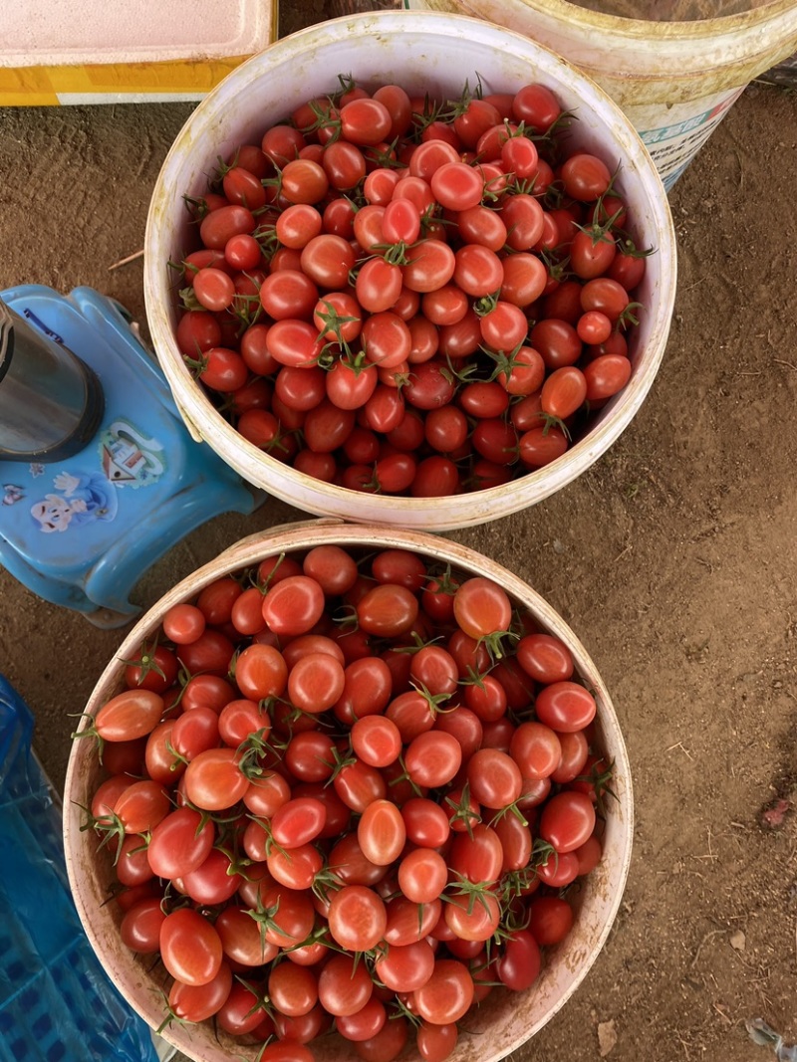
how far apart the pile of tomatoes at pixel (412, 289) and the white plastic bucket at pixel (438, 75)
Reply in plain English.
Best guess: 16.3 cm.
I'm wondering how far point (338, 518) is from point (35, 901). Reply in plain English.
~32.4 cm
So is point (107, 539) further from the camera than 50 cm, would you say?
yes
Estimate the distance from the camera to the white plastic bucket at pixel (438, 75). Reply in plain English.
66.9 cm.
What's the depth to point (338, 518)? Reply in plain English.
61.8 cm, roughly.
